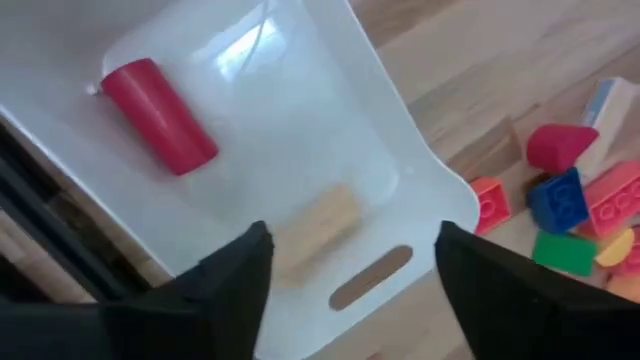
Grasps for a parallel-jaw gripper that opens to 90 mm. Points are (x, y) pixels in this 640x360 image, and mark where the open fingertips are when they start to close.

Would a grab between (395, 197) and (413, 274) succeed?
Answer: Yes

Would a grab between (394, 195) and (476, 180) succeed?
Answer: Yes

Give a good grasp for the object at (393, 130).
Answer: [[390, 172], [478, 176]]

